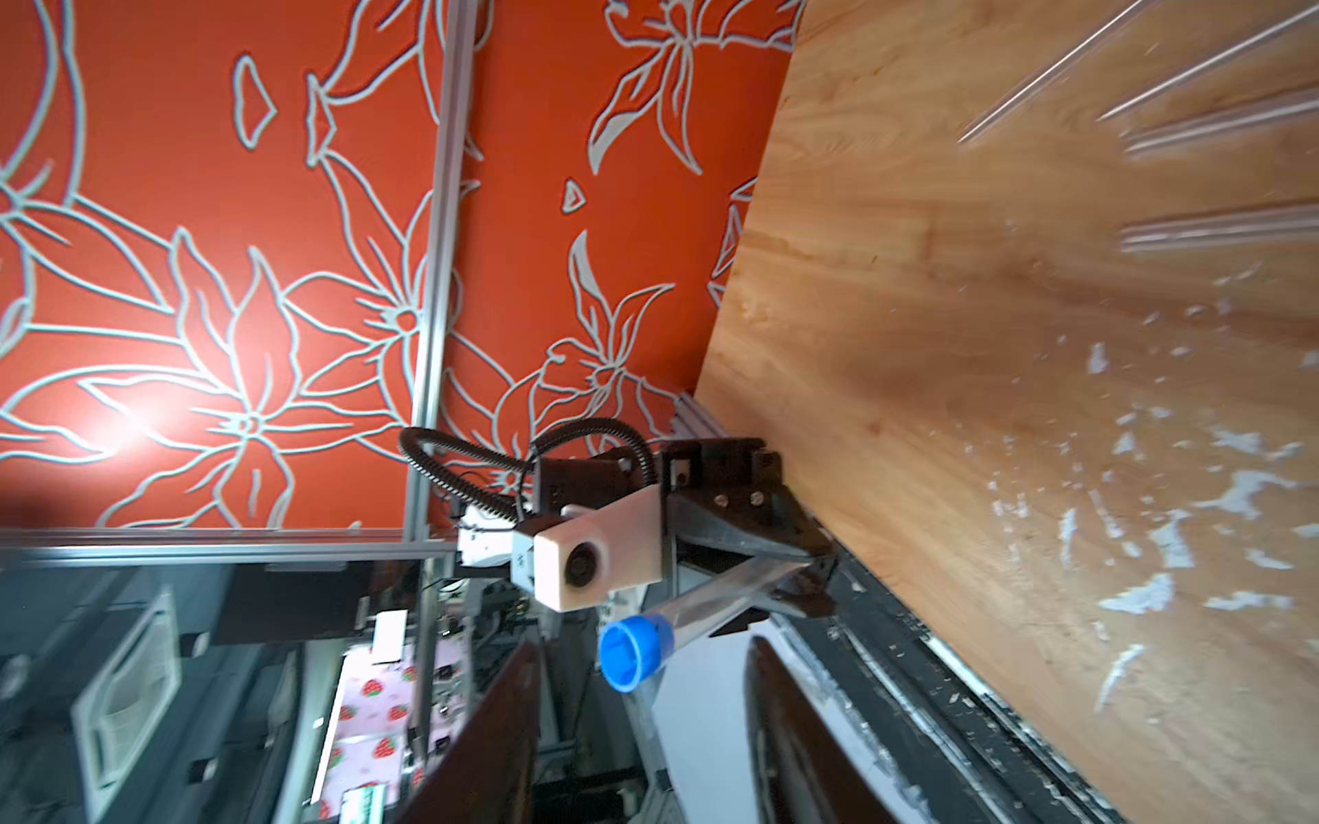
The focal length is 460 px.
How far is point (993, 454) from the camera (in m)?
0.36
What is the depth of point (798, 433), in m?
0.56
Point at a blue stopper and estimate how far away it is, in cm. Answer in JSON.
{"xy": [634, 639], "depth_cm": 13.1}
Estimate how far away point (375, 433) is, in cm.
68.1
